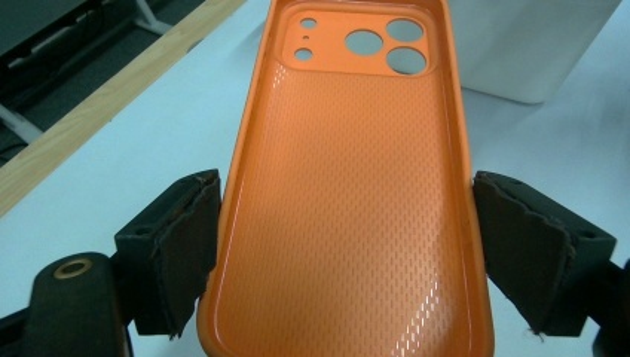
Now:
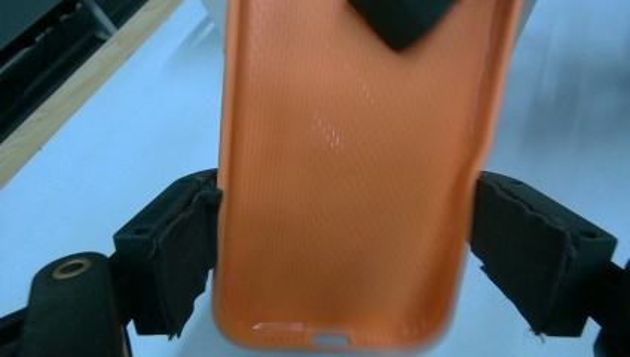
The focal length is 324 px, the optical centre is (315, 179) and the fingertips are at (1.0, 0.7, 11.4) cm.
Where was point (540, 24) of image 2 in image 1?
[589, 60]
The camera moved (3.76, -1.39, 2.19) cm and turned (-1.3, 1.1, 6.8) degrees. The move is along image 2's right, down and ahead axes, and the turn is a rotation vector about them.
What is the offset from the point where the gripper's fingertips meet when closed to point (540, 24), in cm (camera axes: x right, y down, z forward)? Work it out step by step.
In image 1: (589, 60)
Lens distortion: small
Without the rotation = (589, 60) rotated by (1.3, -1.1, -6.8) degrees = (565, 22)
Shift in x = 565 - 540 = 25 px
Pixels from centre = 565 - 315 = 250 px
Depth = (focal length * move right - pixels from centre * move ahead) / shift = (324 * 3.76 - 250 * 2.19) / 25 = (1218.24 - 547.5) / 25 = 670.74 / 25 = 26.8 cm
Right of the camera ≈ 18.8 cm
Down from the camera ≈ -13.0 cm
From the fingertips = (right, down, depth) - fingertips = (18.8, -13.0, 26.8) - (1.0, 0.7, 11.4) = (17.8, -13.7, 15.4) cm
Between the fingers? no
